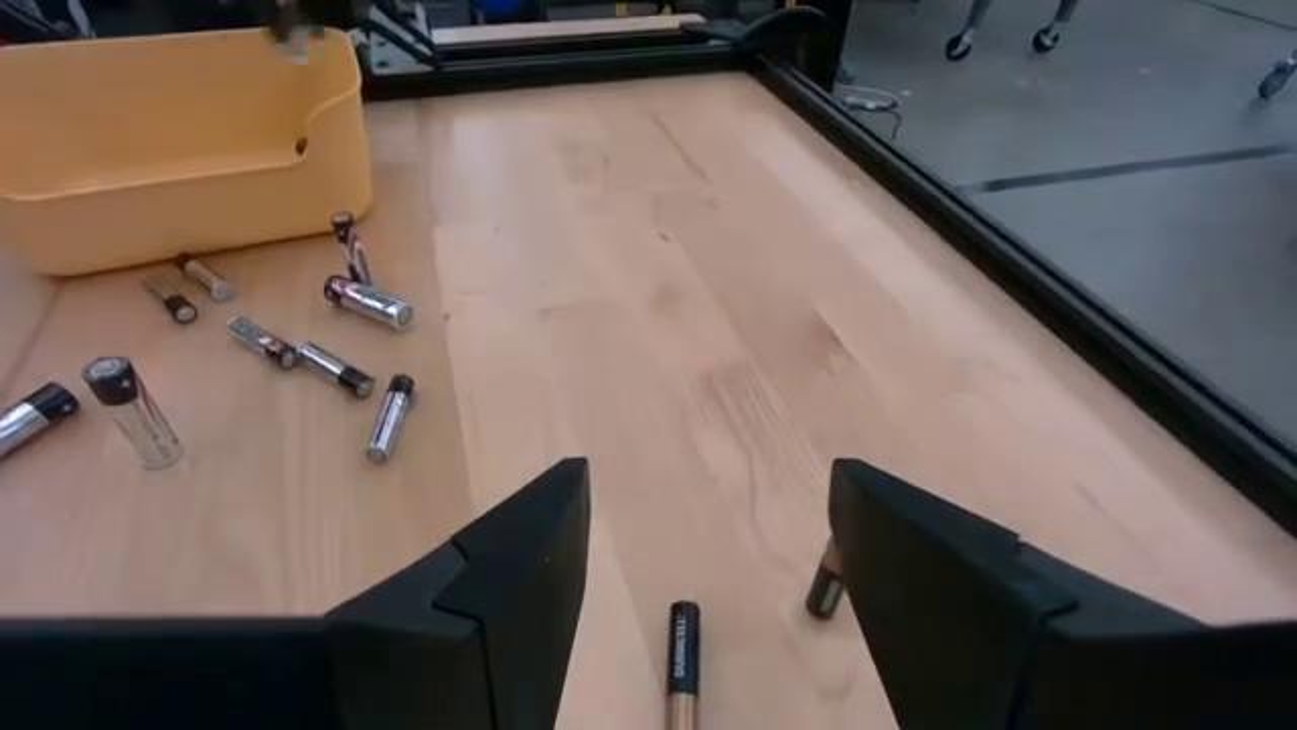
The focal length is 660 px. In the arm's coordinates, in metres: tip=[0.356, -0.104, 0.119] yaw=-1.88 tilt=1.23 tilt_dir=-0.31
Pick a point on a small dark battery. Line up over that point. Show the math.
Small dark battery: at (681, 653)
Going straight down, the gripper lands: below the image
Offset right in the image: about 0.000 m
Offset up in the image: about 0.030 m
Image right, in the arm's axes = (cos(yaw), sin(yaw)) = (cos(-1.88), sin(-1.88)) = (-0.304, -0.953)
Image up, in the arm's axes = (-sin(yaw), cos(yaw)) = (0.953, -0.304)
Move = offset right * image right + offset up * image up = 0.000 * (-0.304, -0.953) + 0.030 * (0.953, -0.304) = (0.029, -0.009) m
Goal = tip + move = (0.356, -0.104) + (0.029, -0.009) = (0.385, -0.113) m
Length of the move = sqrt(0.029^2 + (-0.009)^2) = 0.030 m
Lined up to begin with (within 0.02 m)? 0.030 >= 0.02, so no
